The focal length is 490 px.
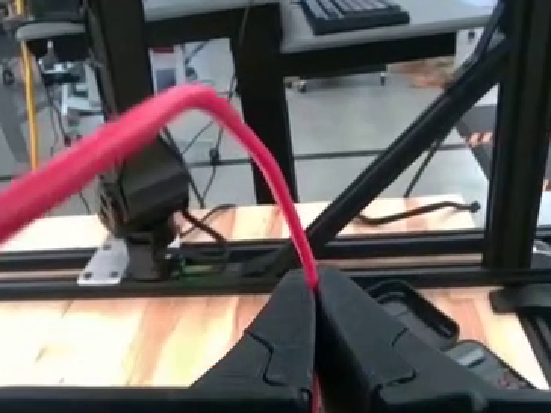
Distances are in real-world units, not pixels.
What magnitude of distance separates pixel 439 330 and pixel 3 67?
9.954 feet

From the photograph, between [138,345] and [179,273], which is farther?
[179,273]

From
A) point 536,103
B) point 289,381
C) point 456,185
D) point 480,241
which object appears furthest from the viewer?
point 456,185

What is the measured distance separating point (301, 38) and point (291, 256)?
47.0cm

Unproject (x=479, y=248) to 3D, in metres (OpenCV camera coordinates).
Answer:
(0.214, 0.045, 0.518)

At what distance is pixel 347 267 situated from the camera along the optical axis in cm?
52.2

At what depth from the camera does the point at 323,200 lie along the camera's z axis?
215.4 cm

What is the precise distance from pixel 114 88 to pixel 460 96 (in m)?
0.28

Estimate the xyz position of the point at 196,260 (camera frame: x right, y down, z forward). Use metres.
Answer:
(-0.090, 0.061, 0.551)

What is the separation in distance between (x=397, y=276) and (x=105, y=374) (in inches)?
11.57

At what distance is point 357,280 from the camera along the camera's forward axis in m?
0.50

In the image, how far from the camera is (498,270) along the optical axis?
0.47m

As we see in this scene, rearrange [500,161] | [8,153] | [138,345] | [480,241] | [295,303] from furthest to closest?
[8,153]
[480,241]
[138,345]
[500,161]
[295,303]

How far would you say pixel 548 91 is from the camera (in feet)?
1.26

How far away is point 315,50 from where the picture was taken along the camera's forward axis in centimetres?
81.4

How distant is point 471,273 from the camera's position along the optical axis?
48.3 centimetres

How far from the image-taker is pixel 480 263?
49.0 centimetres

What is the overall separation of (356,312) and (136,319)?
0.47m

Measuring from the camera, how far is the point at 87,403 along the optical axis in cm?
3.4

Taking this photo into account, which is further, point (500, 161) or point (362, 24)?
point (362, 24)

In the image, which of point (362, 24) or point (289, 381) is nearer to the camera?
point (289, 381)

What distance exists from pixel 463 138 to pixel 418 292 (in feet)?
7.24

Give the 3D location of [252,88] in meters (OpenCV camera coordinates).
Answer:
(-0.042, -0.209, 0.867)
